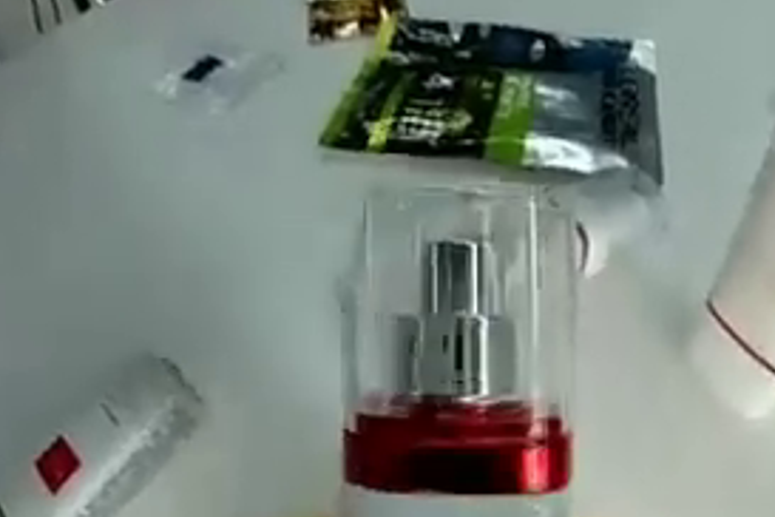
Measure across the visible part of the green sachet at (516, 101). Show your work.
Physical size ≈ 15.7 cm
Edges: (352, 80), (656, 119)
Apparent size = √((656 - 352)² + (119 - 80)²) = 306 px
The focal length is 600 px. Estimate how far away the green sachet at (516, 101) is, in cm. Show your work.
Distance from the camera = focal length × physical size / apparent size = 600 × 15.7 / 306 = 30.8 cm
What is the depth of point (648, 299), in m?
0.22
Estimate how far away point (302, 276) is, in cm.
22.9
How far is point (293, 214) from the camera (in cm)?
25.0
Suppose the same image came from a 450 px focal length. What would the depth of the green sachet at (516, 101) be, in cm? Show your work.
Distance from the camera = focal length × physical size / apparent size = 450 × 15.7 / 306 = 23.1 cm
